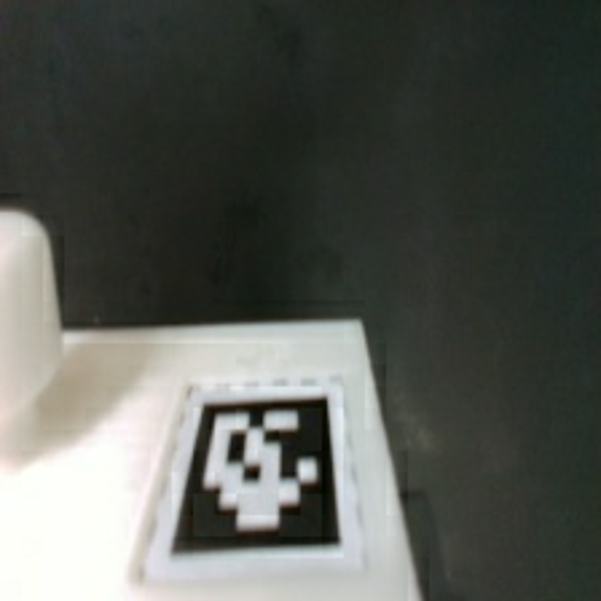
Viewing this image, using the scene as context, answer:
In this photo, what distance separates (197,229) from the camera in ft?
0.423

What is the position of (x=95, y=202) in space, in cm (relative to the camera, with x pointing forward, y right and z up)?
(12.7, -6.2, 1.6)

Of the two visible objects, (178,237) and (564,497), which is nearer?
(178,237)

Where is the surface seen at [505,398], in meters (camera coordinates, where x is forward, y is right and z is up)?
(0.143, 0.067, -0.019)

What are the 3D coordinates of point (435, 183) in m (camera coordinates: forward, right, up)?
(0.128, 0.040, 0.019)

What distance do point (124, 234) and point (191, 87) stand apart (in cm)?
3.3

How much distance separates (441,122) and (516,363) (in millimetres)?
53

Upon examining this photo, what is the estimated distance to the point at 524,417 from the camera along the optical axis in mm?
144

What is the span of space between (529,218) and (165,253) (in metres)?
0.112

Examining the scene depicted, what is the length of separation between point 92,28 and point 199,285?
0.050 metres

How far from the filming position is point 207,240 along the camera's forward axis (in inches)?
5.10

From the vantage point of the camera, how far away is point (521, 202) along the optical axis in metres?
0.130

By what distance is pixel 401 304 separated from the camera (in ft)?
0.444

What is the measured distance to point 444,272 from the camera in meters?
0.133

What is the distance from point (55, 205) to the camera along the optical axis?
126 millimetres

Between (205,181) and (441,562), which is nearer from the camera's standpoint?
(205,181)

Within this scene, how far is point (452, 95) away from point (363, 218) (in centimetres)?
3.2

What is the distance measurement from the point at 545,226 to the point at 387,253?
1.92 inches

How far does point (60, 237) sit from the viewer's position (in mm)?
128

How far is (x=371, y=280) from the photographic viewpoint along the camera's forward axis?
0.437 ft
